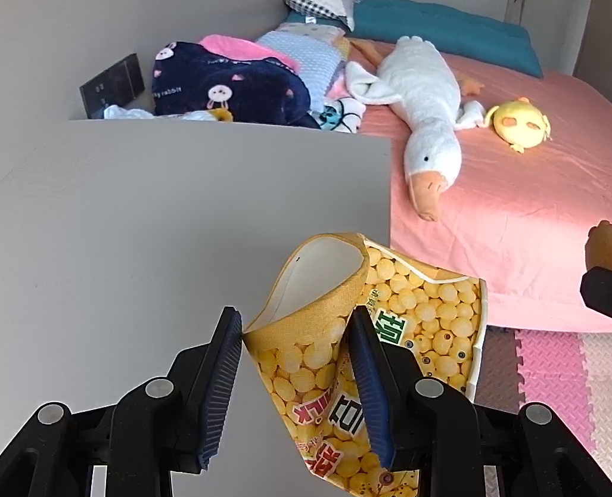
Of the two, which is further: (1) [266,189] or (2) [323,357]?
(1) [266,189]

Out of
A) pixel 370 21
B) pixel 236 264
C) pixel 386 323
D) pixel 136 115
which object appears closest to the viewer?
pixel 386 323

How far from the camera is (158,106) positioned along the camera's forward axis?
636 mm

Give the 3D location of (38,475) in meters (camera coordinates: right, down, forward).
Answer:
(-0.048, 0.042, 0.044)

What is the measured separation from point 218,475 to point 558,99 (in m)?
1.91

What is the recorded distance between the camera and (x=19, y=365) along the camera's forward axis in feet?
0.69

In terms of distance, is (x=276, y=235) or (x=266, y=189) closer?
(x=276, y=235)

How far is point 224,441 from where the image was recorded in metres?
0.20

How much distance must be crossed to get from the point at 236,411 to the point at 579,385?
1.23 meters

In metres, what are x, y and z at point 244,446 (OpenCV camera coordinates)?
(-0.036, 0.117, 0.193)

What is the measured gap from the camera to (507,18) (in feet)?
7.31

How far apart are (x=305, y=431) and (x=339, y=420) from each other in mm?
12

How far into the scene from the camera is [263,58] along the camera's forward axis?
0.67 m

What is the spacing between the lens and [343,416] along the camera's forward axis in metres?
0.11

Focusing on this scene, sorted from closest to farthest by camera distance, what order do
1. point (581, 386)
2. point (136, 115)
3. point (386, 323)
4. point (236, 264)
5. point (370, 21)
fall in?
1. point (386, 323)
2. point (236, 264)
3. point (136, 115)
4. point (581, 386)
5. point (370, 21)

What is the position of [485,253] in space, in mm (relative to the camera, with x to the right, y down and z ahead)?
(458, 15, 864)

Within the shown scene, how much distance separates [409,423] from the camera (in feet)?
0.23

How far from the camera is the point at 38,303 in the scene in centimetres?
24.9

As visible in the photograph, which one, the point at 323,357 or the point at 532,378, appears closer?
the point at 323,357

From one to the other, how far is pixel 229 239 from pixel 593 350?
134.8 cm

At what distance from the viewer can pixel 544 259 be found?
0.83m

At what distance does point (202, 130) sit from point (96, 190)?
154 millimetres

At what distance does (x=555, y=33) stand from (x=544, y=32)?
150mm
